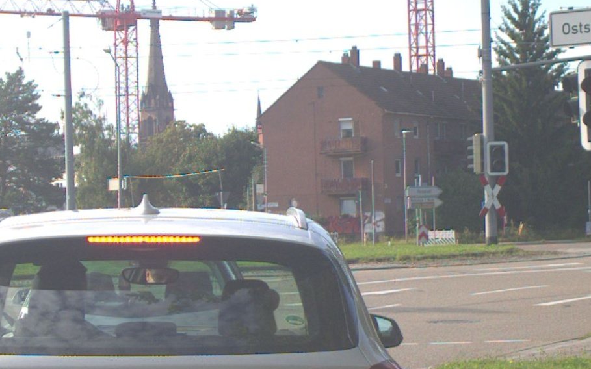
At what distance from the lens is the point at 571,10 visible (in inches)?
968

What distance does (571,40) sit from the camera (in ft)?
80.2

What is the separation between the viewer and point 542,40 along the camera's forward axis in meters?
24.4

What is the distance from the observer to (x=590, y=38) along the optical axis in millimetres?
24684
